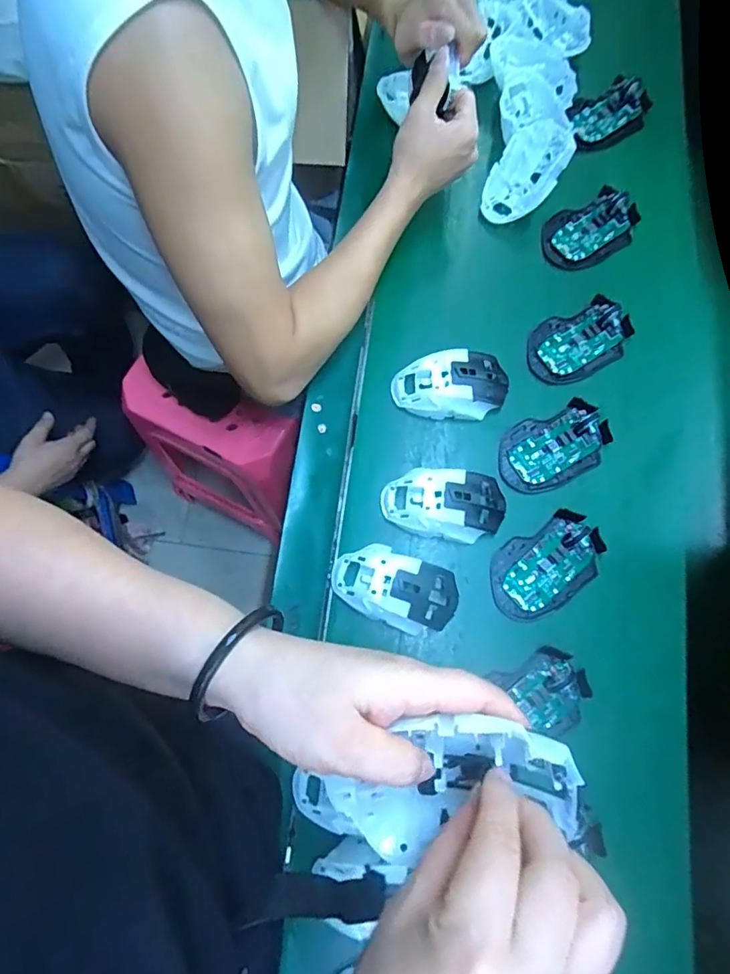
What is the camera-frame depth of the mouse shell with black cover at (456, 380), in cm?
54.7
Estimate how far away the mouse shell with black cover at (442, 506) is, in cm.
51.4
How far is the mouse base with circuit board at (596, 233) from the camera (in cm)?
60.2
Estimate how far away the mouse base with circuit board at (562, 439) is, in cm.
53.7
